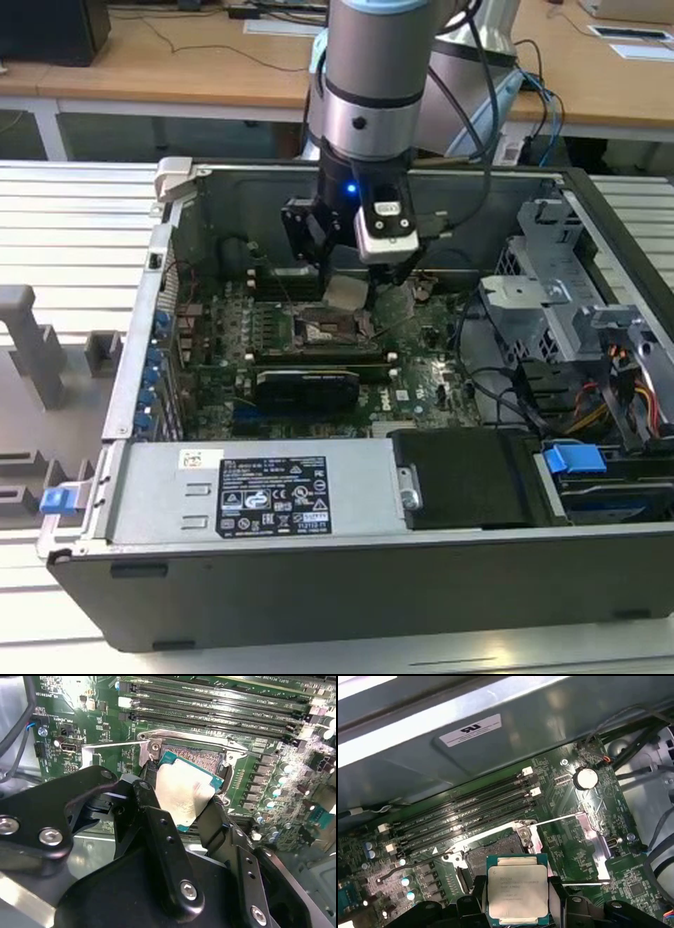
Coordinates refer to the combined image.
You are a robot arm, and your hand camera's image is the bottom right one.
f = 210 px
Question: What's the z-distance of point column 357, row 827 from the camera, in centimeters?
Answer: 21.3 cm, roughly.

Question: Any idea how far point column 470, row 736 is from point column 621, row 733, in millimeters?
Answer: I get 190 mm.

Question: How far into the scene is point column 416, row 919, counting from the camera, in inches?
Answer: 3.7 in from the camera.

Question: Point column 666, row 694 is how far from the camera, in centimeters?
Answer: Somewhere near 17.8 cm.

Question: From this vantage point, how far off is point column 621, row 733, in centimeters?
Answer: I'd estimate 22.3 cm.

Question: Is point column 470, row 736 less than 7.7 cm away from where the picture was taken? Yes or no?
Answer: no

